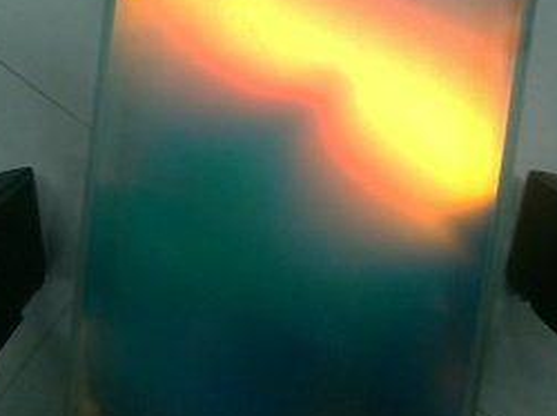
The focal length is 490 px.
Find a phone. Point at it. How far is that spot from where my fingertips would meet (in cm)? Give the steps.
Where the fingertips would meet: at (267, 190), depth ≈ 11.2 cm
Phone: at (304, 172), depth ≈ 9.2 cm
Forward = object depth − fingertip depth = 9.2 − 11.2 = -2.0 cm
Right of the fingertips ≈ 0.6 cm
Down from the fingertips ≈ -0.5 cm
Distance = √(forward² + right² + down²) = √((-2.0)² + 0.6² + (-0.5)²) = 2.1 cm
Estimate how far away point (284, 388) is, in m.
0.085
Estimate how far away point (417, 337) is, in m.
0.089
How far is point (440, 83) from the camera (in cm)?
9.1
